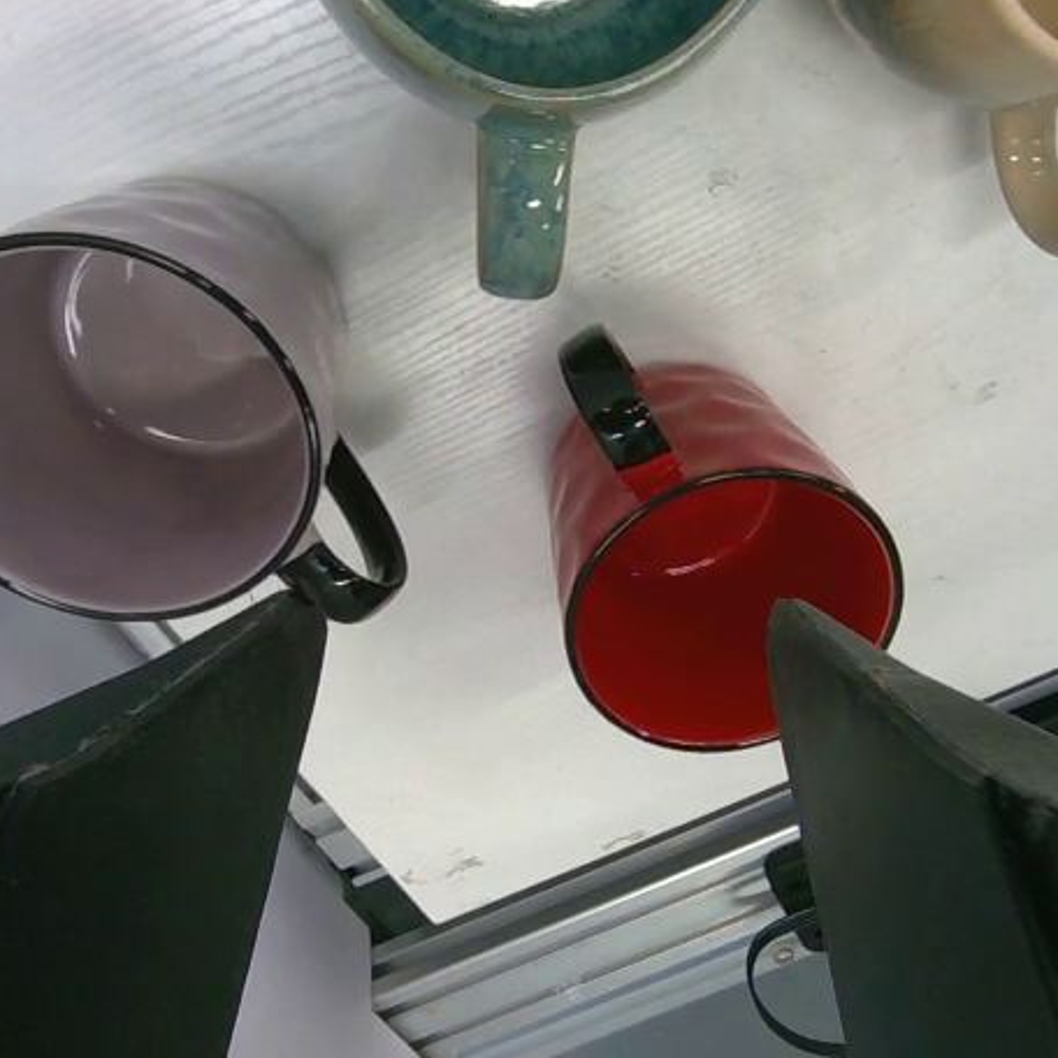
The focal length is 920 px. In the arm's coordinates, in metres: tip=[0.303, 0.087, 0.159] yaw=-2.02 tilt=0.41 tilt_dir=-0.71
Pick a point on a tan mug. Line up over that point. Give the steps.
Tan mug: at (1031, 31)
Going straight down, the gripper lands at: (509, 339)
Offset right in the picture ≈ 0.098 m
Offset up in the picture ≈ 0.085 m
Picture right, in the arm's axes = (cos(yaw), sin(yaw)) = (cos(-2.02), sin(-2.02)) = (-0.434, -0.901)
Picture up, in the arm's axes = (-sin(yaw), cos(yaw)) = (0.901, -0.434)
Move = offset right × picture right + offset up × picture up = 0.098 × (-0.434, -0.901) + 0.085 × (0.901, -0.434) = (0.034, -0.125) m
Goal = tip + move = (0.303, 0.087) + (0.034, -0.125) = (0.337, -0.038) m
Length of the move = √(0.034² + (-0.125)²) = 0.130 m
Already lined up (within 0.02 m)? 0.130 ≥ 0.02, so no
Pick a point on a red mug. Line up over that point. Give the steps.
Red mug: at (752, 525)
Going straight down, the gripper lands at: (509, 339)
Offset right in the picture ≈ 0.081 m
Offset up in the picture ≈ -0.065 m
Picture right, in the arm's axes = (cos(yaw), sin(yaw)) = (cos(-2.02), sin(-2.02)) = (-0.434, -0.901)
Picture up, in the arm's axes = (-sin(yaw), cos(yaw)) = (0.901, -0.434)
Move = offset right × picture right + offset up × picture up = 0.081 × (-0.434, -0.901) + (-0.065) × (0.901, -0.434) = (-0.094, -0.045) m
Goal = tip + move = (0.303, 0.087) + (-0.094, -0.045) = (0.209, 0.042) m
Length of the move = √((-0.094)² + (-0.045)²) = 0.104 m
Already lined up (within 0.02 m)? 0.104 ≥ 0.02, so no
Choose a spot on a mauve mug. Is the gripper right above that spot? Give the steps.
Mauve mug: at (103, 383)
Going straight down, the gripper lands at: (509, 339)
Offset right in the picture ≈ -0.118 m
Offset up in the picture ≈ -0.006 m
Picture right, in the arm's axes = (cos(yaw), sin(yaw)) = (cos(-2.02), sin(-2.02)) = (-0.434, -0.901)
Picture up, in the arm's axes = (-sin(yaw), cos(yaw)) = (0.901, -0.434)
Move = offset right × picture right + offset up × picture up = -0.118 × (-0.434, -0.901) + (-0.006) × (0.901, -0.434) = (0.046, 0.109) m
Goal = tip + move = (0.303, 0.087) + (0.046, 0.109) = (0.349, 0.196) m
Length of the move = √(0.046² + 0.109²) = 0.118 m
Lined up (within 0.02 m)? 0.118 ≥ 0.02, so no
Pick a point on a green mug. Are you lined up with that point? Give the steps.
Green mug: at (525, 38)
Going straight down, the gripper lands at: (509, 339)
Offset right in the picture ≈ 0.007 m
Offset up in the picture ≈ 0.083 m
Picture right, in the arm's axes = (cos(yaw), sin(yaw)) = (cos(-2.02), sin(-2.02)) = (-0.434, -0.901)
Picture up, in the arm's axes = (-sin(yaw), cos(yaw)) = (0.901, -0.434)
Move = offset right × picture right + offset up × picture up = 0.007 × (-0.434, -0.901) + 0.083 × (0.901, -0.434) = (0.072, -0.042) m
Goal = tip + move = (0.303, 0.087) + (0.072, -0.042) = (0.375, 0.045) m
Length of the move = √(0.072² + (-0.042)²) = 0.083 m
Lined up (within 0.02 m)? 0.083 ≥ 0.02, so no
